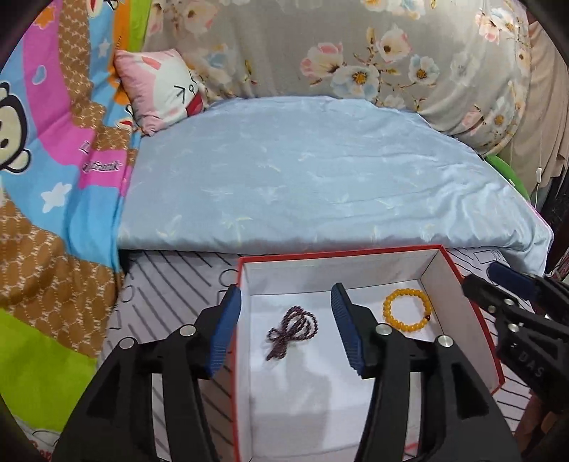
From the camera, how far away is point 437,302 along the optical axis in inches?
8.15

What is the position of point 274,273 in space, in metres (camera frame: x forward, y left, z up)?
(0.210, 0.010, -0.042)

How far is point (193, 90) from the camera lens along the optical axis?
665 mm

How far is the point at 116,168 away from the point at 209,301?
31.4 centimetres

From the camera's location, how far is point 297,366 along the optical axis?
0.176m

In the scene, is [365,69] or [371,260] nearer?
[371,260]

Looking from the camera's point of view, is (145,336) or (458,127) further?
(458,127)

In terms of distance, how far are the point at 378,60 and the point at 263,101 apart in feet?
1.764

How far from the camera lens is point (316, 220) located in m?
0.277

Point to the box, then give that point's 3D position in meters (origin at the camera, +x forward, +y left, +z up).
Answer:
(455,284), at (0.179, -0.186, -0.059)

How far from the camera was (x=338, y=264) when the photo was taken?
0.209 meters

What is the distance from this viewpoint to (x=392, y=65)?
0.656m

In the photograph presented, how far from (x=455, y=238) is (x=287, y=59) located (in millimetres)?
862

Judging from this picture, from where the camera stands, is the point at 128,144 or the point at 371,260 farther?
the point at 128,144

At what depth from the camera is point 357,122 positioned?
2.169 ft

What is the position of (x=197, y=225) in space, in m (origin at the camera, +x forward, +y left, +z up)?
(0.261, 0.110, 0.006)

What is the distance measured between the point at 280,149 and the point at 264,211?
21.6cm

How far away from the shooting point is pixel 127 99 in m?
0.464

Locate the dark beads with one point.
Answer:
(290, 329)
